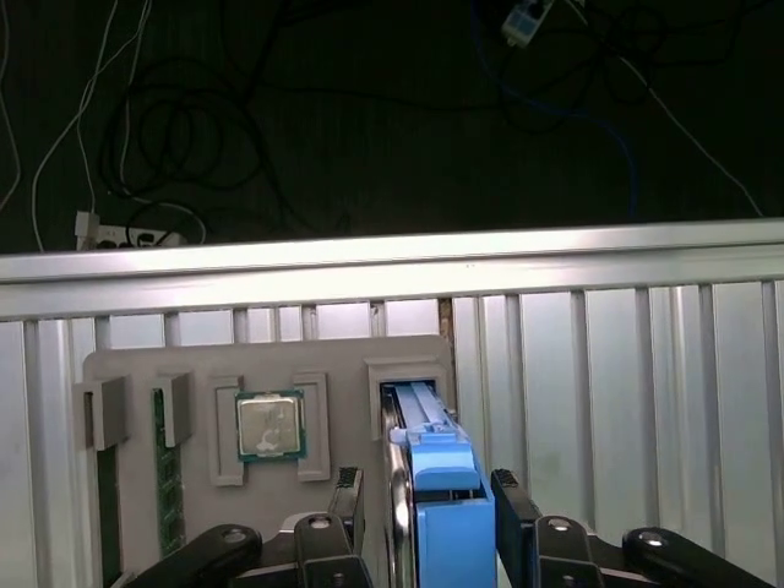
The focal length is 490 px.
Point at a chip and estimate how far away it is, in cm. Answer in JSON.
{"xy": [270, 426], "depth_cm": 26.1}
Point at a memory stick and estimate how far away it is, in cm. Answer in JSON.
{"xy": [163, 478], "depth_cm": 25.0}
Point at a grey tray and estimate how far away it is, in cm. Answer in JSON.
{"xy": [135, 369], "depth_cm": 27.0}
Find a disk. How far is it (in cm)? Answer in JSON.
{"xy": [442, 472], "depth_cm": 13.1}
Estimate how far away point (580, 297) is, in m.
0.290
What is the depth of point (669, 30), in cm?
114.5
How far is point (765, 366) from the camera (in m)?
0.294
